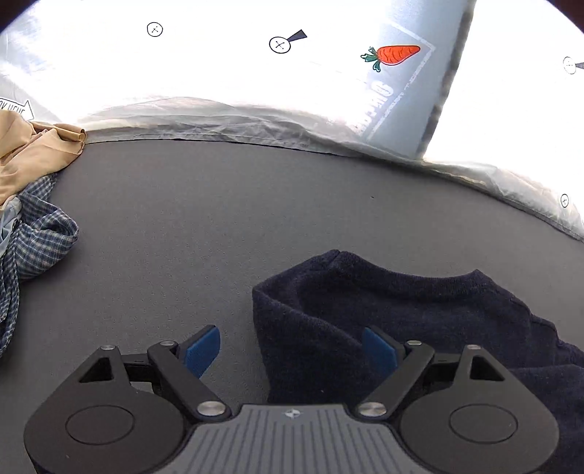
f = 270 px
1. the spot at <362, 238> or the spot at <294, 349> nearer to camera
the spot at <294, 349>
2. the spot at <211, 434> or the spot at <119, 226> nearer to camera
the spot at <211, 434>
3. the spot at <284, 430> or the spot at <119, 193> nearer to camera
the spot at <284, 430>
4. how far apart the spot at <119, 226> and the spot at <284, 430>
30.9 centimeters
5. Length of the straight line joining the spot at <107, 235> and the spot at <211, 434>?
30.1 centimeters
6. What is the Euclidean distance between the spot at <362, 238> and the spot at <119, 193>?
31.4 centimeters
